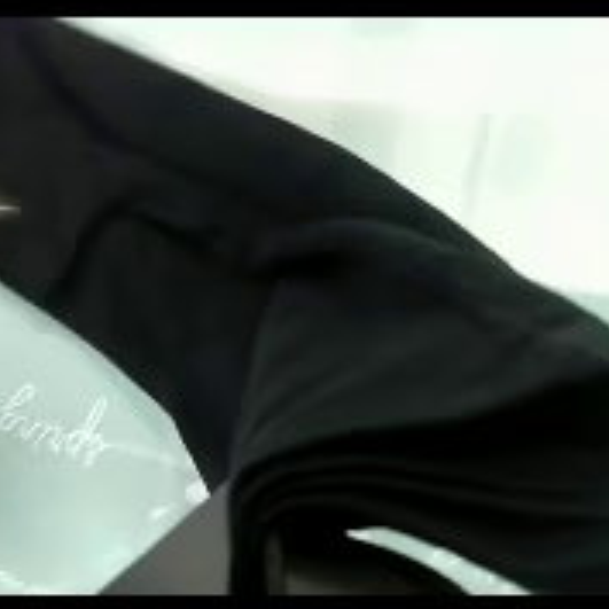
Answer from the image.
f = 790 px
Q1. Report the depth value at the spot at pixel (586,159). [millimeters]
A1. I'd say 387 millimeters.

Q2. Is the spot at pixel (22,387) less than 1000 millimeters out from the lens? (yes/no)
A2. Yes.

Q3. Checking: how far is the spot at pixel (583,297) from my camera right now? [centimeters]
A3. The depth is 38.4 centimeters.

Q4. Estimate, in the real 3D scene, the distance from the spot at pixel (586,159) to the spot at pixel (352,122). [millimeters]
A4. My estimate is 122 millimeters.

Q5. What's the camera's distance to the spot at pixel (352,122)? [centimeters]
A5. Close to 43.8 centimeters.

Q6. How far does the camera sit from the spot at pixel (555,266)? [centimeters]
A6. 39.0 centimeters.

